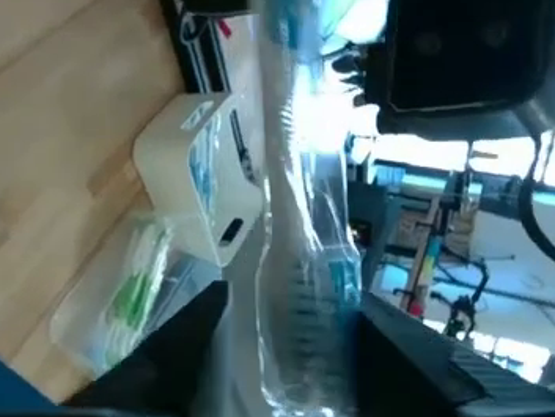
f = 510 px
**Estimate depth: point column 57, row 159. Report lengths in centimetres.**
Approx. 47.2 cm.

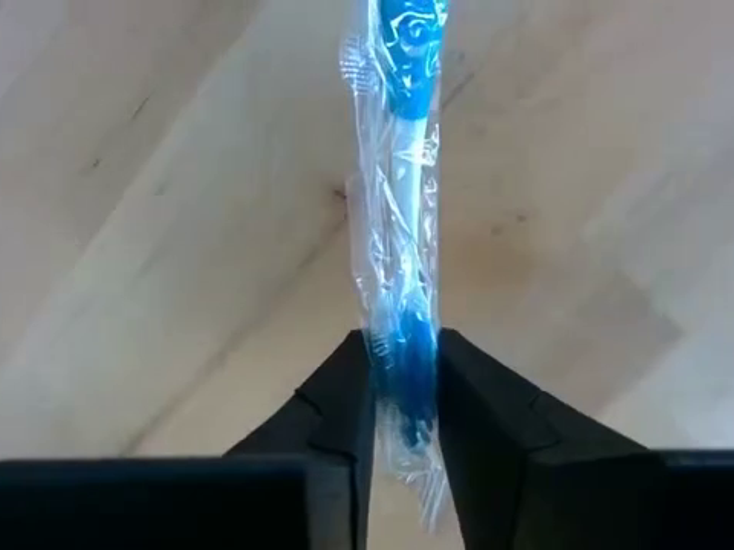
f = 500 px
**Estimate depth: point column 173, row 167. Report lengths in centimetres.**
Approx. 11.6 cm.

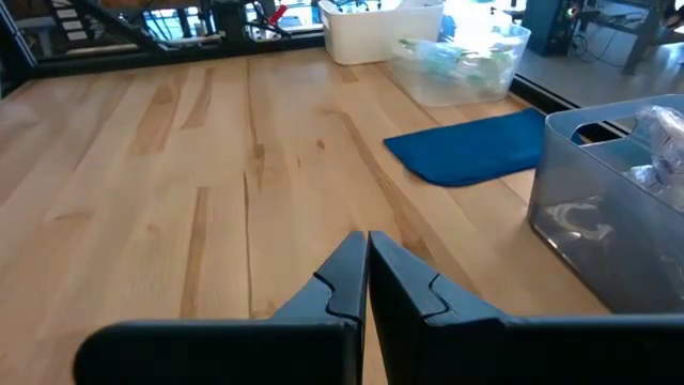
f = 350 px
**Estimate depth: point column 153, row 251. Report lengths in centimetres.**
Approx. 26.6 cm.

